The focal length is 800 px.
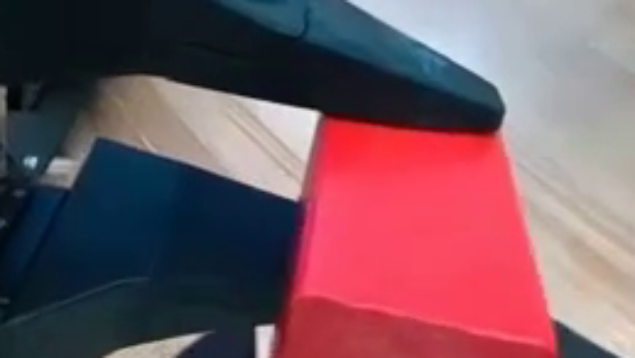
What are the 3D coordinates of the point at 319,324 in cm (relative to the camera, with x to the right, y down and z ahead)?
(0.0, 1.6, 8.4)

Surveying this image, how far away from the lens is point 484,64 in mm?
354

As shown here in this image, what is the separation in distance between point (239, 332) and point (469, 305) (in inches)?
1.15

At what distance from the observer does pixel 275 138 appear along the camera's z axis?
0.410 meters

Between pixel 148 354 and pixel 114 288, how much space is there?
1.092 ft

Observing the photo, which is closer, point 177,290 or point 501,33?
point 177,290

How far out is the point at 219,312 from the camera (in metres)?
0.128

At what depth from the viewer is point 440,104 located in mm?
116

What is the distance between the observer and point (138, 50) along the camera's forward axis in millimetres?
115

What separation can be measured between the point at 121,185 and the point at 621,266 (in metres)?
0.236

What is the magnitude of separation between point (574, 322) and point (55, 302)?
0.250m

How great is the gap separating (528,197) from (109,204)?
23.7cm

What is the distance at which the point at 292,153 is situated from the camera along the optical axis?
40.3 centimetres

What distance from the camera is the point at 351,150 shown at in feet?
0.361

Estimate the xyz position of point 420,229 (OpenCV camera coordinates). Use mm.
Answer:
(13, 6, 97)

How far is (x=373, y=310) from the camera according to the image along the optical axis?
0.273 feet

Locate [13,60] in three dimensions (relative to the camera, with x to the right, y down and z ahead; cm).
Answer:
(-4.5, -1.8, 11.8)

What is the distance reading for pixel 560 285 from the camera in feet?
1.075

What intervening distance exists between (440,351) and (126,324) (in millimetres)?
63
